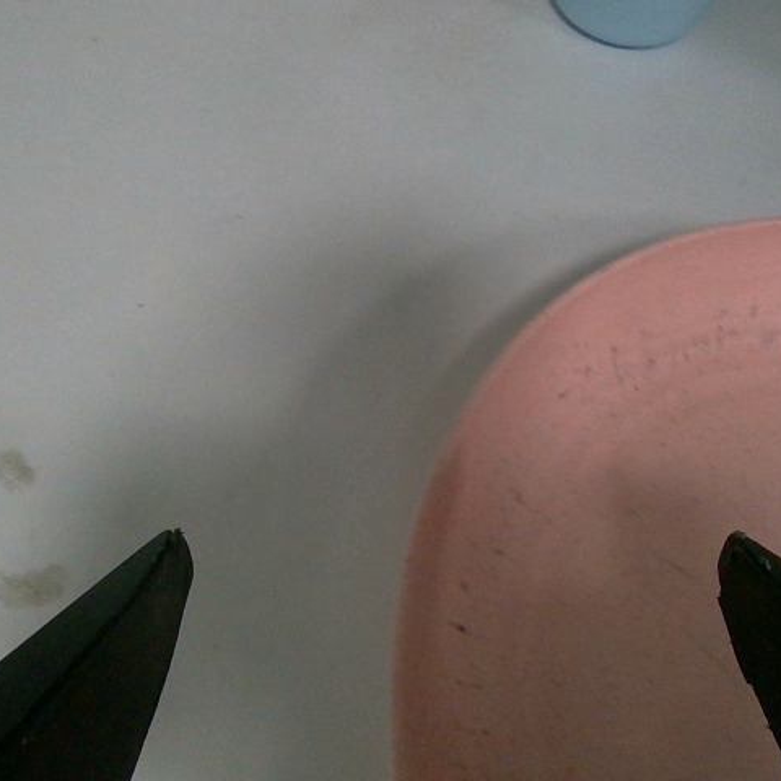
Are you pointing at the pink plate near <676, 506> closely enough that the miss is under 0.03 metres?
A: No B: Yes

A: No

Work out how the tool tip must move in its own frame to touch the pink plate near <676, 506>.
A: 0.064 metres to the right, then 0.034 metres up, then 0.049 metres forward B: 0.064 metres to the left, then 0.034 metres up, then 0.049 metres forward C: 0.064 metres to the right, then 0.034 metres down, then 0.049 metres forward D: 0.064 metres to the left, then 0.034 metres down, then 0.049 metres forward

C: 0.064 metres to the right, then 0.034 metres down, then 0.049 metres forward

